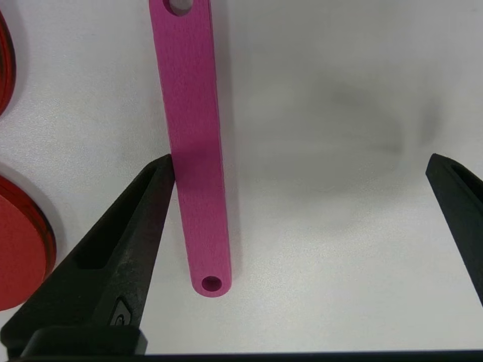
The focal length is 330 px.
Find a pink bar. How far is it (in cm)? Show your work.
Position in the image: (194, 151)
Edges: (170, 149), (220, 145)
Size in the image = sqrt((220 - 170)^2 + (149 - 145)^2) = 50 px
Real size ≈ 1.9 cm
Distance = focal length * real size / size in the image = 330 * 1.9 / 50 = 12.5 cm
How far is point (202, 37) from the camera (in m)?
0.10
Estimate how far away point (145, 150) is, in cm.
12.5
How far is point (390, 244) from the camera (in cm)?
15.1
